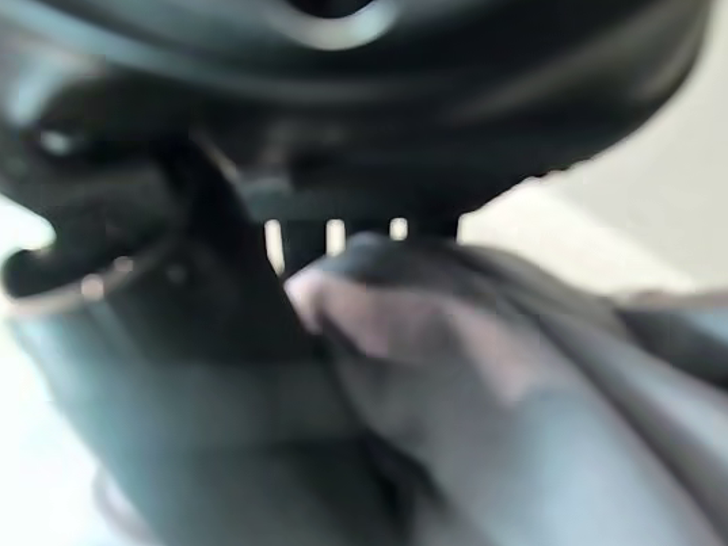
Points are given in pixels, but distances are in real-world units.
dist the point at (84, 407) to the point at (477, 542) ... 2.9 in
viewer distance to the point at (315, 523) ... 2.8 in
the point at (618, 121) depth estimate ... 2.8 in
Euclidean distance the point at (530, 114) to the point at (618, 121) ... 0.7 in
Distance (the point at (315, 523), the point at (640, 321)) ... 3.6 in
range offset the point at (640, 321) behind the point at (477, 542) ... 1.0 in
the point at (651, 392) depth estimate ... 3.3 in
